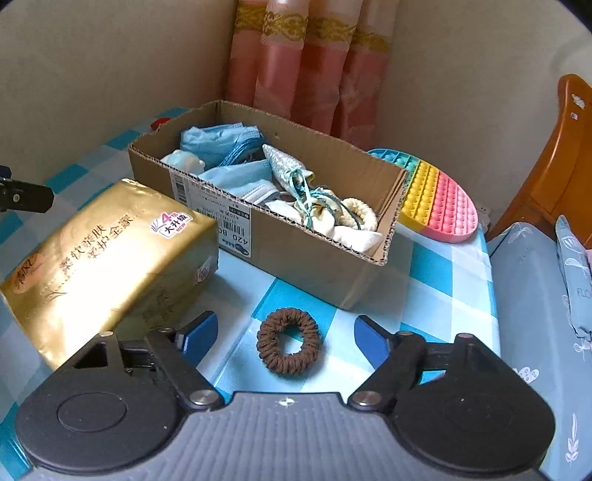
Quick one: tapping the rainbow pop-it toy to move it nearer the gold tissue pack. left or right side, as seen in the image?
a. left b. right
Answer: b
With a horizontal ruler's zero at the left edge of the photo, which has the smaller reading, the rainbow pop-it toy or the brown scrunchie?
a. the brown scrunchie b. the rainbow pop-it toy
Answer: a
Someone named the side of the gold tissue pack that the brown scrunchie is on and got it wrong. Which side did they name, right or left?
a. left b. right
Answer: a
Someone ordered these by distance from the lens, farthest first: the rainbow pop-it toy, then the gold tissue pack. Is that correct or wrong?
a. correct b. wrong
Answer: a
